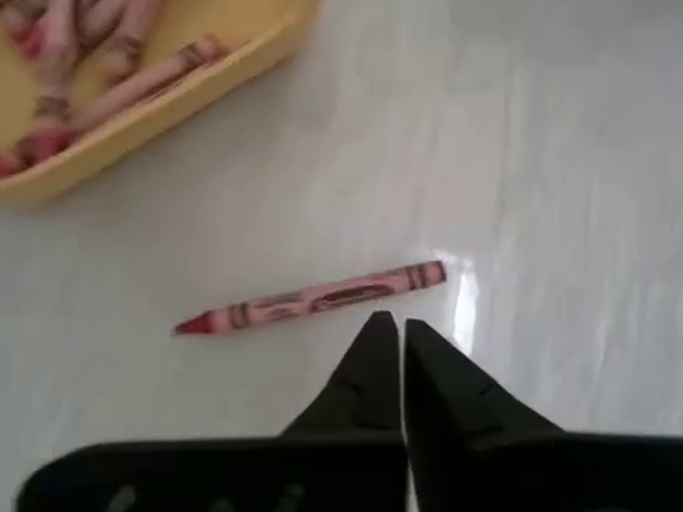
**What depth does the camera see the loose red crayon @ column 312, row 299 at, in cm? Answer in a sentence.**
The camera is separated from the loose red crayon @ column 312, row 299 by 17.0 cm.

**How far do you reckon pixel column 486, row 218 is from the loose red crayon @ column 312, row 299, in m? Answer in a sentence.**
distance from pixel column 486, row 218 to the loose red crayon @ column 312, row 299 is roughly 0.071 m

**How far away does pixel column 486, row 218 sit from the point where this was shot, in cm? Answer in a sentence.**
Measured from the camera, pixel column 486, row 218 is 18.2 cm away.

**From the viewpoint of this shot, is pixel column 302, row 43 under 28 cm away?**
Yep

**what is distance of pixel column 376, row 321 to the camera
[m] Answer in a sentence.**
Pixel column 376, row 321 is at a depth of 0.101 m.

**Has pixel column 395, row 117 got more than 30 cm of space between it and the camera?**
Nope

